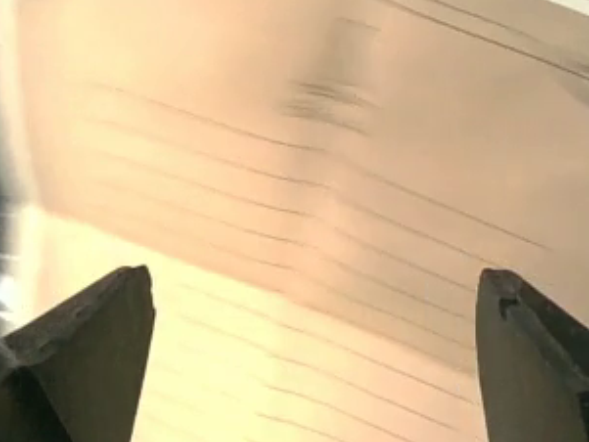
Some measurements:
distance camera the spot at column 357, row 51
roughly 19.3 cm
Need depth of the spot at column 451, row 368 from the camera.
roughly 25.2 cm
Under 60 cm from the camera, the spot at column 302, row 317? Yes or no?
yes
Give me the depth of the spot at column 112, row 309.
roughly 13.0 cm
